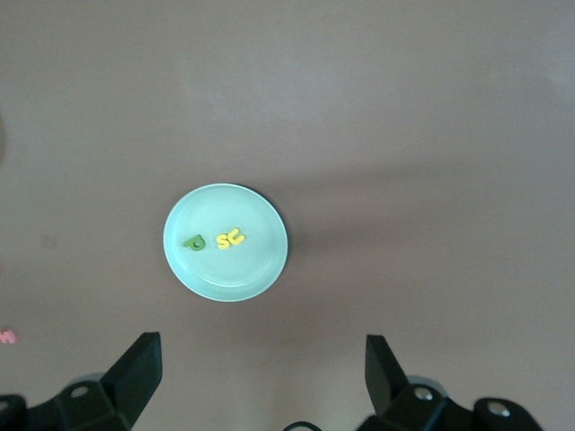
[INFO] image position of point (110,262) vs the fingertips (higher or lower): higher
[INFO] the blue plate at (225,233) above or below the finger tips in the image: above
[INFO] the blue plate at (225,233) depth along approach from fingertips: 41.1 cm
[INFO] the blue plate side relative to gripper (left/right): left
